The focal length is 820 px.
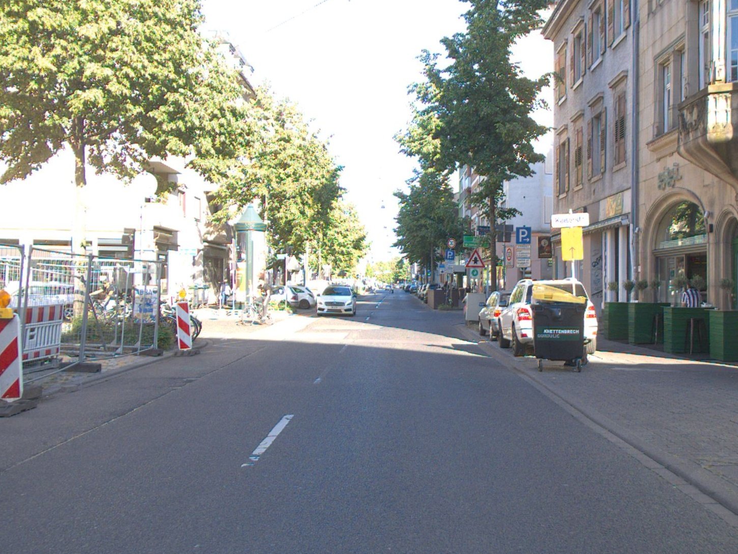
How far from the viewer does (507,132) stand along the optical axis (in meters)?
26.4

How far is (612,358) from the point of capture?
16.9 metres

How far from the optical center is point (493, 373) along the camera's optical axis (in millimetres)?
15350

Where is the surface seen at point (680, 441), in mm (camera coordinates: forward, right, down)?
(8137, 3138, 1582)

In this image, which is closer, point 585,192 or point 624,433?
point 624,433

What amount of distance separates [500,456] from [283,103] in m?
40.6

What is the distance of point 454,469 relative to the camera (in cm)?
709

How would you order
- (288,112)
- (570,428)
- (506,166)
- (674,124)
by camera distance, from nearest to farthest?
(570,428) → (674,124) → (506,166) → (288,112)

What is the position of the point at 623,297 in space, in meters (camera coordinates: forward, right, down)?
(25.40, 7.97, 0.62)

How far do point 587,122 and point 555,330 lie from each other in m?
16.7

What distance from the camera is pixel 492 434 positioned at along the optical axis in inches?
344

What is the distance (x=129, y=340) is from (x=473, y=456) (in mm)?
13531

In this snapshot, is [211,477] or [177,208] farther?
[177,208]

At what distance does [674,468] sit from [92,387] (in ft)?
30.4

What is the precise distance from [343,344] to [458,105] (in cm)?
1012

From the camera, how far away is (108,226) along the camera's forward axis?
40.0 metres

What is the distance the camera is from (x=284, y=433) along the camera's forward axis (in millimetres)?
8778

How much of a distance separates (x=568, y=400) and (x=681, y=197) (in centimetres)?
1118

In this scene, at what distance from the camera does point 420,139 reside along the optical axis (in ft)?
93.6

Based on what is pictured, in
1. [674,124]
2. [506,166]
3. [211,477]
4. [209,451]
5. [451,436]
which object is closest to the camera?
[211,477]

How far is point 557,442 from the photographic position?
8.41 m

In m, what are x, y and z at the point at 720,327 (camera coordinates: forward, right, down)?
(16.46, 7.19, 0.99)

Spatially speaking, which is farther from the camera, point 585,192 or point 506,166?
point 585,192
